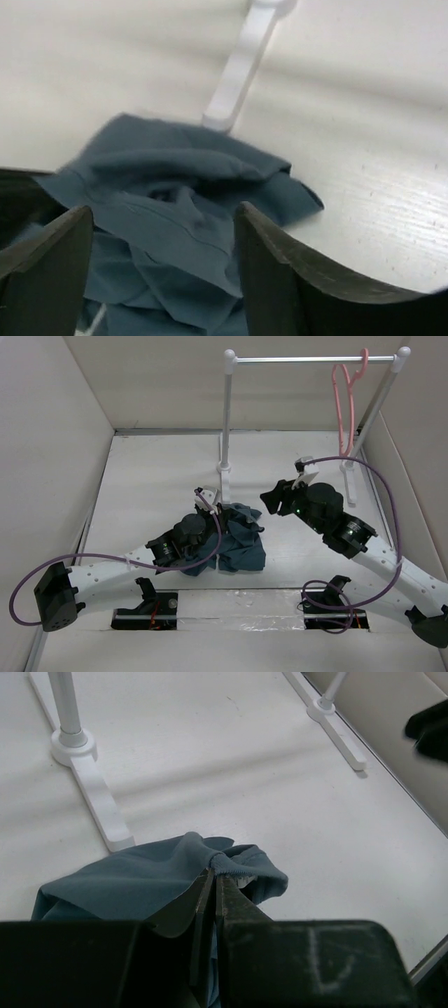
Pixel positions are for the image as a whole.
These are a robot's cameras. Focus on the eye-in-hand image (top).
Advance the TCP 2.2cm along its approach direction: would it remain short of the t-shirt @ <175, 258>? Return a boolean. true
